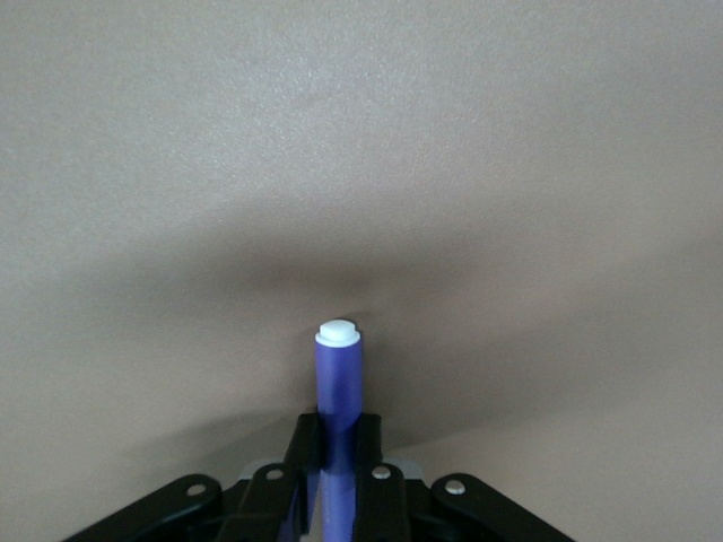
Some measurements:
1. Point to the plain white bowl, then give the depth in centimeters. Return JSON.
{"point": null, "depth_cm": null}
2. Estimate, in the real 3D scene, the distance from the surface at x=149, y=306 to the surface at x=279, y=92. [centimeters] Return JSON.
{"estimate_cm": 8.2}
